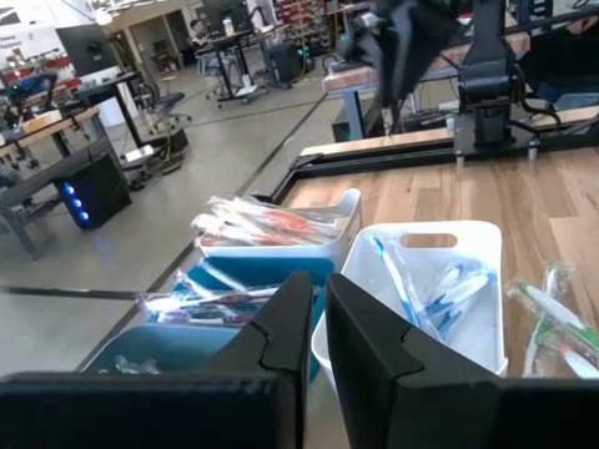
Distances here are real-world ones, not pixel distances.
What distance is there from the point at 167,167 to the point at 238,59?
7.458 feet

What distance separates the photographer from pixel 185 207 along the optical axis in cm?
326.2

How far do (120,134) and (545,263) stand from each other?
5.039 m

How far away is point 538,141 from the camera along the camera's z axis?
660 millimetres

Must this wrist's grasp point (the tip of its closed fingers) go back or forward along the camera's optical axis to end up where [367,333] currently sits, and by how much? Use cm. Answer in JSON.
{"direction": "back", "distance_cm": 3.8}

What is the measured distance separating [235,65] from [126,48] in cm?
152.6

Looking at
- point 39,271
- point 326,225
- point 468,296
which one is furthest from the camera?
point 39,271

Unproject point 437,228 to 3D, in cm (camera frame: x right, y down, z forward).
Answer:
(14.1, 0.5, 42.0)

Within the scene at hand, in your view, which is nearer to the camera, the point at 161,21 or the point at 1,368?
the point at 1,368

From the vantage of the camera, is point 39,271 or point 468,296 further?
point 39,271

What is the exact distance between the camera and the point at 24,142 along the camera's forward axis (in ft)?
8.986

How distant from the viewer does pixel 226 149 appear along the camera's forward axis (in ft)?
14.492

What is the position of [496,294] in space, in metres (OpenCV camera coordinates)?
(0.181, 0.065, 0.379)

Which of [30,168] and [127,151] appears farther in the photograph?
[127,151]

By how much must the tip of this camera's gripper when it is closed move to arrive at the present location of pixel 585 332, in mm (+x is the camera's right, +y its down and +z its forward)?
(233, 70, 233)

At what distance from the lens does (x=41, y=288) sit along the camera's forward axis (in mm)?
2661

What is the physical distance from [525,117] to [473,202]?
25.9 centimetres

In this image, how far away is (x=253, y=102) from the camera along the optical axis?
18.569 ft

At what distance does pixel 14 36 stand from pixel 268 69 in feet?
10.291

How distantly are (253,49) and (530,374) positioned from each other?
6.467 metres

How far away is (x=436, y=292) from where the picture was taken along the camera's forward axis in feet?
1.288

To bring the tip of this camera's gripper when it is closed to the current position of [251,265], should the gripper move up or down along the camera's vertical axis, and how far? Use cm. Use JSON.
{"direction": "down", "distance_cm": 2.9}

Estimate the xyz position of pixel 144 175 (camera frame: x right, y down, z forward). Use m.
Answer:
(-1.567, -0.495, 3.999)

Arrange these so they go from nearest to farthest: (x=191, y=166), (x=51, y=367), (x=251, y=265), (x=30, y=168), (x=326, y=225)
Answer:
(x=251, y=265) → (x=326, y=225) → (x=51, y=367) → (x=30, y=168) → (x=191, y=166)

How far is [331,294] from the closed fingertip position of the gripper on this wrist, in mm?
18

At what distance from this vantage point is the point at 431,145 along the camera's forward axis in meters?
0.774

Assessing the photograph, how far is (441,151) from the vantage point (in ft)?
2.415
